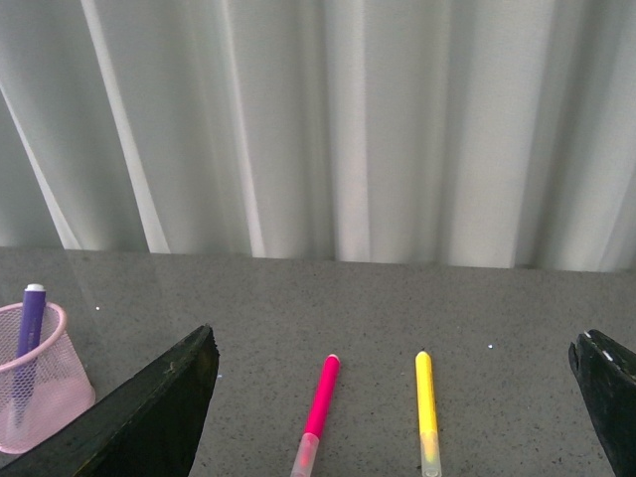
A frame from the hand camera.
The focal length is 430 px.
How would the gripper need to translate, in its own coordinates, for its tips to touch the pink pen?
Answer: Left 1.6 in / down 10.0 in / forward 7.1 in
